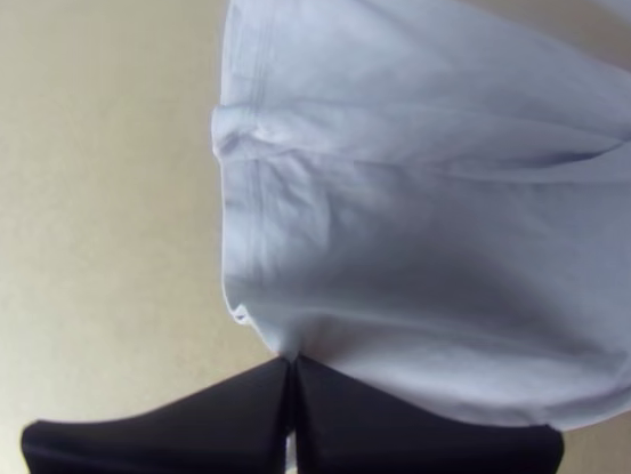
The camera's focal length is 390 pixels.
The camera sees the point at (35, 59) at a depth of 19 centimetres.
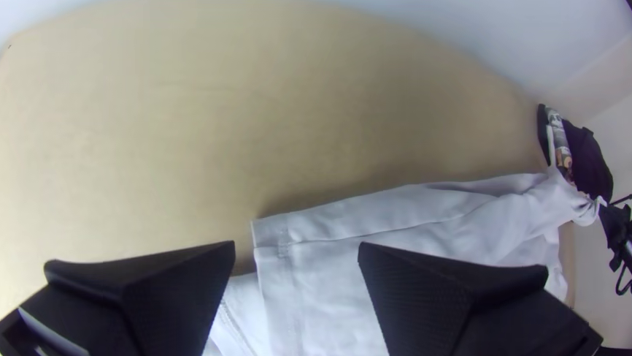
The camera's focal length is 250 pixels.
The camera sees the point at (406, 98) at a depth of 23 centimetres.
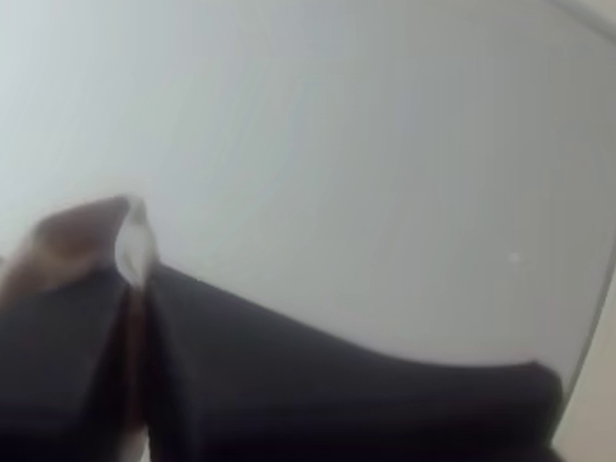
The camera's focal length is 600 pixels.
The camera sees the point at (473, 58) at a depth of 57 centimetres.
